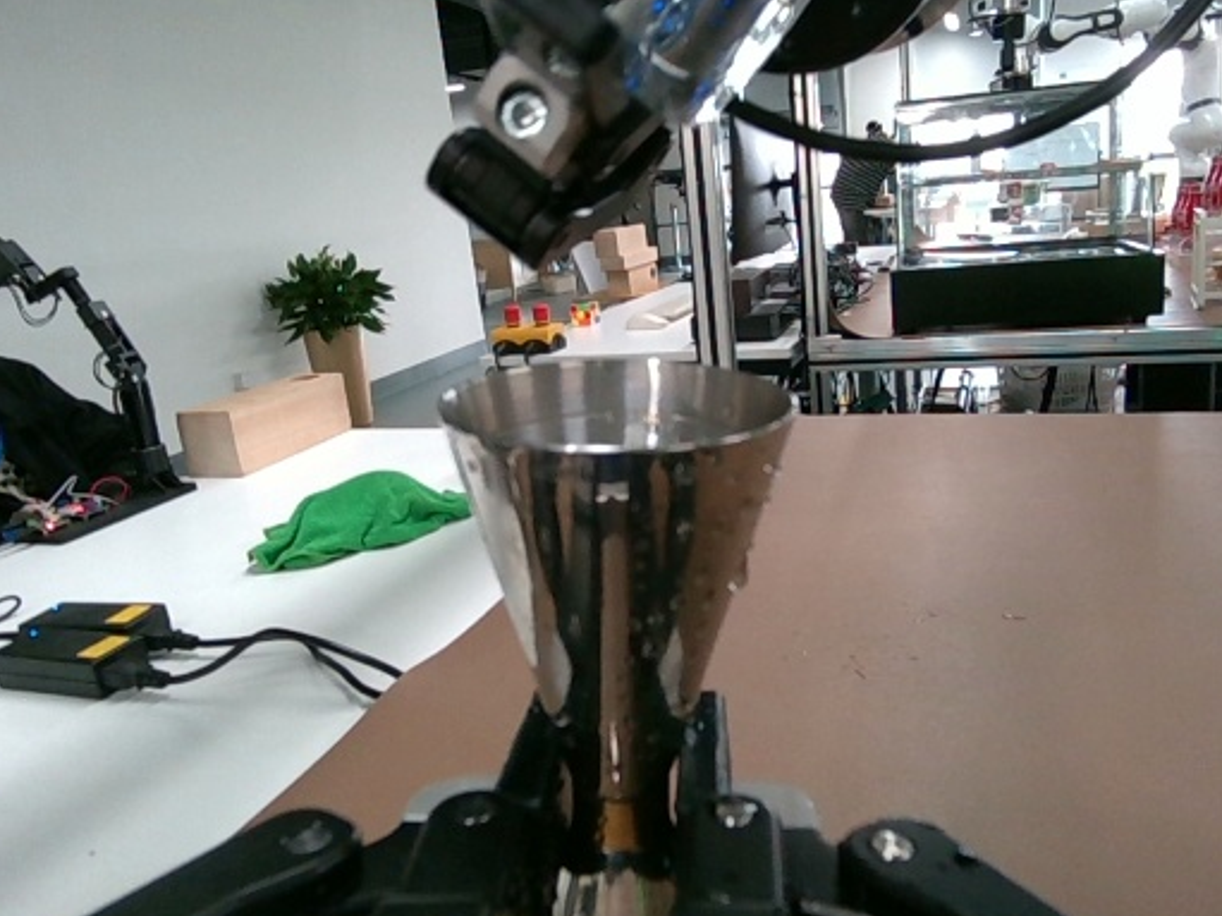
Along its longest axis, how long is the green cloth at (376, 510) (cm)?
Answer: 18.1 cm
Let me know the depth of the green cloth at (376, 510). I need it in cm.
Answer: 93.9 cm
